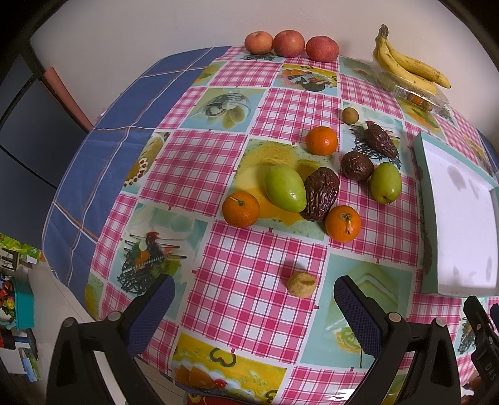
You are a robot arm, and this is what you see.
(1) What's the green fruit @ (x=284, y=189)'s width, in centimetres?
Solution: About 3.8 centimetres.
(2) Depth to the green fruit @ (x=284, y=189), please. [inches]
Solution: About 6.8 inches.
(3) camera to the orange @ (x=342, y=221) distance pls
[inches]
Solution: About 6.3 inches.
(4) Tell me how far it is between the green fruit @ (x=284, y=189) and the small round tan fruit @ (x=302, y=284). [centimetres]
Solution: About 8.7 centimetres.
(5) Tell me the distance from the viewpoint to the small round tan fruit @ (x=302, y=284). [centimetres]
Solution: About 15.1 centimetres.
